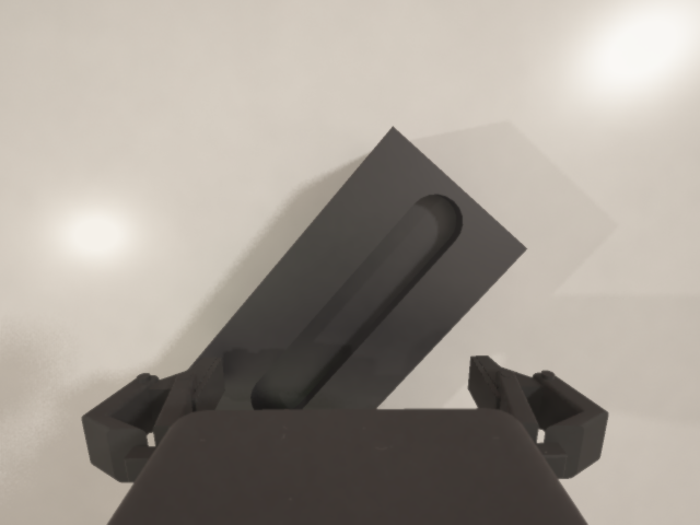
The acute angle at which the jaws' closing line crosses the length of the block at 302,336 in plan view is 49°.
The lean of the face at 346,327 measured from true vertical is 90°.
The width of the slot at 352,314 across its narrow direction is 23 mm.
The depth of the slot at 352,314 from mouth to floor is 10 mm.
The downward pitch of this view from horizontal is 81°.
